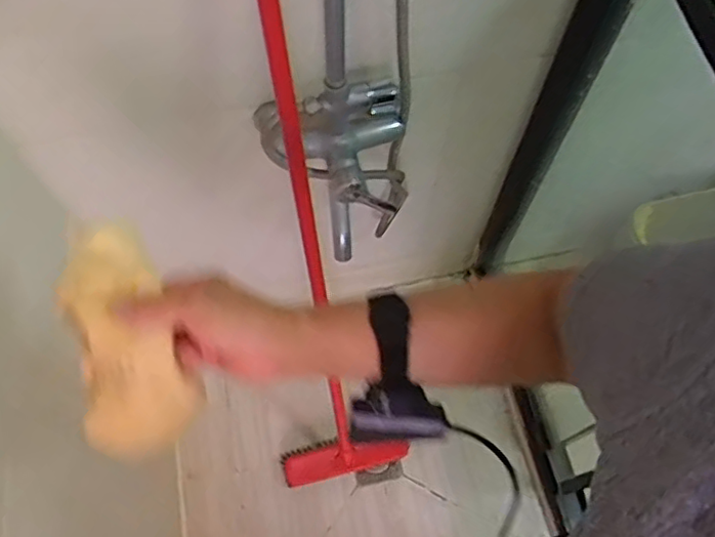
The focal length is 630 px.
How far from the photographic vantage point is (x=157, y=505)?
125.4cm

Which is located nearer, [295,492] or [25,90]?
[25,90]

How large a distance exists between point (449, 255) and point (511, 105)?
1.615 feet

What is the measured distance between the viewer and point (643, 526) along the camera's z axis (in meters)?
0.249

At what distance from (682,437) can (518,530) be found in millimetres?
1156

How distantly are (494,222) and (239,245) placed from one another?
1.903 feet

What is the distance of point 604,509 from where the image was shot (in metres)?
0.279

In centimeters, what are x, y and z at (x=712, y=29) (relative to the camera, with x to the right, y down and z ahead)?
(30.7, -20.7, 54.7)

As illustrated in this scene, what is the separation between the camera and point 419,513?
1.318 m

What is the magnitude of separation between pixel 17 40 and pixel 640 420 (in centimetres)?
72.7

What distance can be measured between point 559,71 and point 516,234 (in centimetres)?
48.7

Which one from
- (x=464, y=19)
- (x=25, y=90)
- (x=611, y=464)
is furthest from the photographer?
(x=464, y=19)

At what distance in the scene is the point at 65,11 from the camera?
2.244ft

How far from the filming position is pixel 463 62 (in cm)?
89.4

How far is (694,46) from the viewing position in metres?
0.582

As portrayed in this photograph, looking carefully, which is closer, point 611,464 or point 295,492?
point 611,464

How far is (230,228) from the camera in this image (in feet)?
3.452

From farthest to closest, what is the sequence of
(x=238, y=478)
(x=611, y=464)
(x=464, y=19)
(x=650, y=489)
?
(x=238, y=478), (x=464, y=19), (x=611, y=464), (x=650, y=489)

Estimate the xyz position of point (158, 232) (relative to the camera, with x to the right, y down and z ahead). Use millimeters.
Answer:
(-319, -58, 994)

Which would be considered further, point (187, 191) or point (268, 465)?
point (268, 465)

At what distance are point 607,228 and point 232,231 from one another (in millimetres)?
858

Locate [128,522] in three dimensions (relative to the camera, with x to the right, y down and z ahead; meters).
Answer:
(-0.446, 0.493, 1.211)

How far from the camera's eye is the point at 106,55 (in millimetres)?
746
